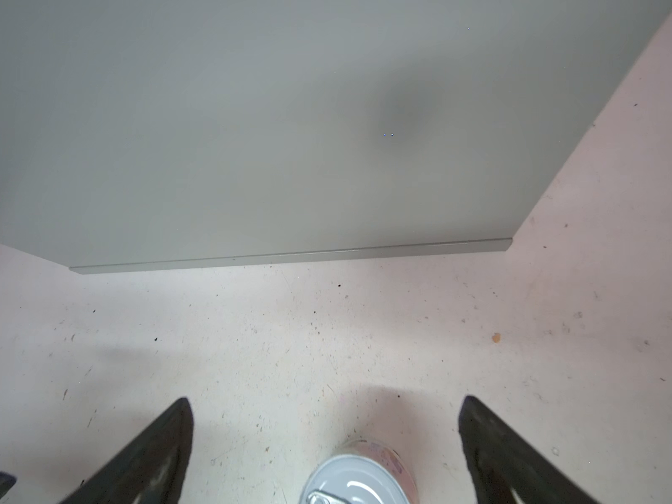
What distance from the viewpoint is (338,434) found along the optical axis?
0.792ft

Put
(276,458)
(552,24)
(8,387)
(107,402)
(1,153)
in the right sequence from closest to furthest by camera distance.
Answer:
(552,24)
(1,153)
(276,458)
(107,402)
(8,387)

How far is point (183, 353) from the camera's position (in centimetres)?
30.2

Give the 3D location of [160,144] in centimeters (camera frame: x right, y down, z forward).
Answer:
(-10.0, -5.7, 15.4)

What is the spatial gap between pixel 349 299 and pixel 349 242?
0.183 feet

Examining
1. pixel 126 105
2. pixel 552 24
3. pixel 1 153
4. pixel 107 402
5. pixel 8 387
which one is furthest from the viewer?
pixel 8 387

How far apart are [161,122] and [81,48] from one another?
0.126ft

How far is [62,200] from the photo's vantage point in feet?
0.69

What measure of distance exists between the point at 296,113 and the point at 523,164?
0.13 metres

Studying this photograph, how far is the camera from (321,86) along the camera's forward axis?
123 mm

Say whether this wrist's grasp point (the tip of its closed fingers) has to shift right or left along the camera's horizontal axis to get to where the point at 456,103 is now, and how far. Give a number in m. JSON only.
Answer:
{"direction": "right", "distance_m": 0.060}

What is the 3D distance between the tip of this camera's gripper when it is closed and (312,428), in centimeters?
18.1

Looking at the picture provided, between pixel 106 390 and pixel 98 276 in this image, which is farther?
pixel 98 276

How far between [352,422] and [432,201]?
182mm

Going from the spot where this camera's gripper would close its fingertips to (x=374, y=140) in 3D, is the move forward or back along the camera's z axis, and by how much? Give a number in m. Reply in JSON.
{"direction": "forward", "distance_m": 0.055}

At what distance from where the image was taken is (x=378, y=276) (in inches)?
11.23

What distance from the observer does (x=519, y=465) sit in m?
0.07

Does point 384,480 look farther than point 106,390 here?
No

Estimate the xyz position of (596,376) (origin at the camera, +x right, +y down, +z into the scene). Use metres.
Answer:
(0.192, 0.086, 0.220)

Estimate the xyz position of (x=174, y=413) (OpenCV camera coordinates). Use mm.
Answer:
(-49, 45, 83)

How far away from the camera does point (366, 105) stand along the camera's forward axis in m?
0.13

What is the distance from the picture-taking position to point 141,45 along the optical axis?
0.11 metres

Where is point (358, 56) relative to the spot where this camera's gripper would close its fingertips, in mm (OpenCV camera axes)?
(15, -122, 17)

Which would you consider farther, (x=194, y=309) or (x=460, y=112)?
(x=194, y=309)

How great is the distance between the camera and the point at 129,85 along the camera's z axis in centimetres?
12.1

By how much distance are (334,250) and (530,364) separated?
184mm

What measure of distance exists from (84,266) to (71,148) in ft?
0.90
